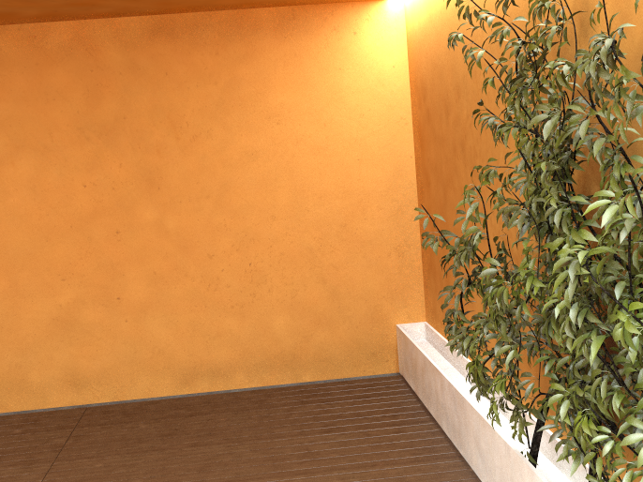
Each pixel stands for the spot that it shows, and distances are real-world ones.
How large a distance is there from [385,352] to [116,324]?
2.17 metres

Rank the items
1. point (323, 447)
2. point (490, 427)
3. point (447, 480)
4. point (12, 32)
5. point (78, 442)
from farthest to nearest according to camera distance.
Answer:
point (12, 32) → point (78, 442) → point (323, 447) → point (447, 480) → point (490, 427)

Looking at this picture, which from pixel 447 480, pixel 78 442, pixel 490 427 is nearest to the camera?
pixel 490 427

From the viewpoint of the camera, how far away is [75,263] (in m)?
6.51

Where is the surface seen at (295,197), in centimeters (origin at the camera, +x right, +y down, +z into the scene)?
(-21, -35, 662)

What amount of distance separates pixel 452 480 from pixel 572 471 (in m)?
1.77

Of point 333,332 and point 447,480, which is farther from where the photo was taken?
point 333,332

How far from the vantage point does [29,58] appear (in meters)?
6.32

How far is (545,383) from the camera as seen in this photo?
4123 mm

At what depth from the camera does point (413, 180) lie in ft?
22.0

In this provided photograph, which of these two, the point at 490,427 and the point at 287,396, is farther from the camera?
the point at 287,396

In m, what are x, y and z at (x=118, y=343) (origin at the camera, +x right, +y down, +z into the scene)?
(-1.61, 0.82, 6.60)

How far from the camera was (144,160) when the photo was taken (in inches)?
255

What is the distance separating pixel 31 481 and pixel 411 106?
3.88 metres

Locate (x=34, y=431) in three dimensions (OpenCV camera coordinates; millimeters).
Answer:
(-2068, 1372, 5983)

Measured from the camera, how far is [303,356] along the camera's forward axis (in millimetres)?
6758

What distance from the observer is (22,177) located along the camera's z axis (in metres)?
6.40

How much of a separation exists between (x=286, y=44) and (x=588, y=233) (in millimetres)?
4435

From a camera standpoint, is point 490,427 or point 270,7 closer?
point 490,427

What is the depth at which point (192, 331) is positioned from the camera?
665 cm

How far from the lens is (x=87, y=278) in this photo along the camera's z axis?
653 centimetres

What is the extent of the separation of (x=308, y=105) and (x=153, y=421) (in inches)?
106

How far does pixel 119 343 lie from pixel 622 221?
5034 mm
